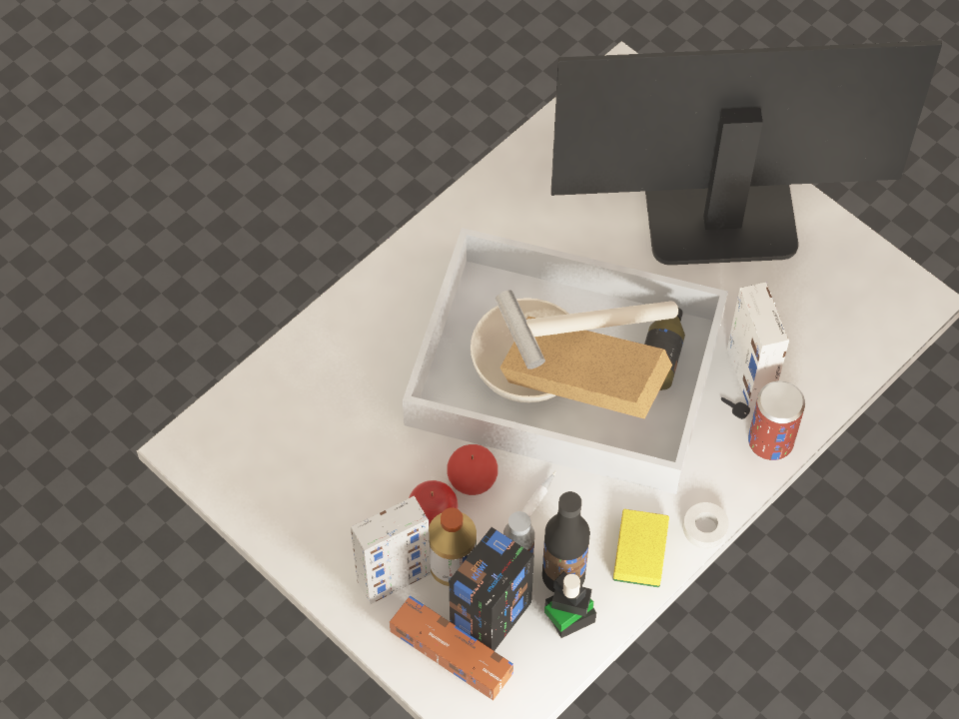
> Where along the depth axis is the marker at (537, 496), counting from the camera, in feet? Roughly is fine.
10
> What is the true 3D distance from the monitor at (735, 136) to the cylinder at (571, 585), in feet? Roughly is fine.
2
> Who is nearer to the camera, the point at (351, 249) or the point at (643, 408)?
point at (643, 408)
